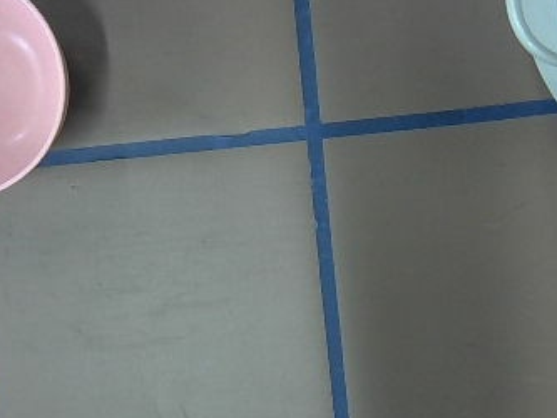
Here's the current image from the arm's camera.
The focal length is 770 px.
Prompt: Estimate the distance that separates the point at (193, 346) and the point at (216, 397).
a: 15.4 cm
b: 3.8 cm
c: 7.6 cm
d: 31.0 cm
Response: b

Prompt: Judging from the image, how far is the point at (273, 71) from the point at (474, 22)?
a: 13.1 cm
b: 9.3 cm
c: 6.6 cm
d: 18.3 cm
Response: a

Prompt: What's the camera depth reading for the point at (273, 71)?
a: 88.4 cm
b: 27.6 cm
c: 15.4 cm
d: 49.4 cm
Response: d

